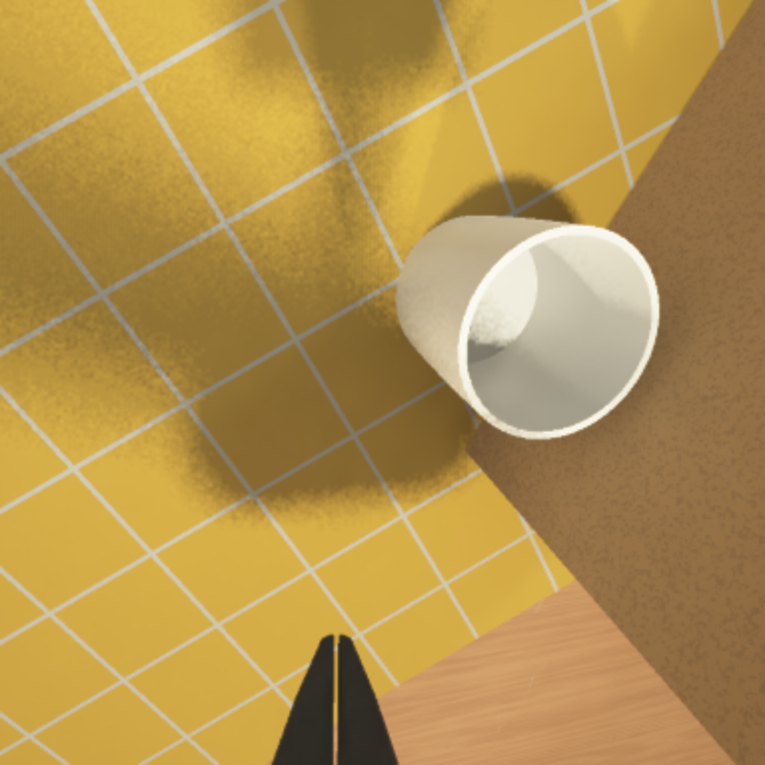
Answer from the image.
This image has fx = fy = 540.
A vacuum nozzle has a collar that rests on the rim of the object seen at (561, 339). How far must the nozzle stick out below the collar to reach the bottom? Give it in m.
0.05 metres
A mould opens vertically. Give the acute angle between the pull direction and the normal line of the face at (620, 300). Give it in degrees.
90 deg
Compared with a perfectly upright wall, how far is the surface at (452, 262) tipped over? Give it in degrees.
1 deg
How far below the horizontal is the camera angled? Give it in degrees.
64 deg
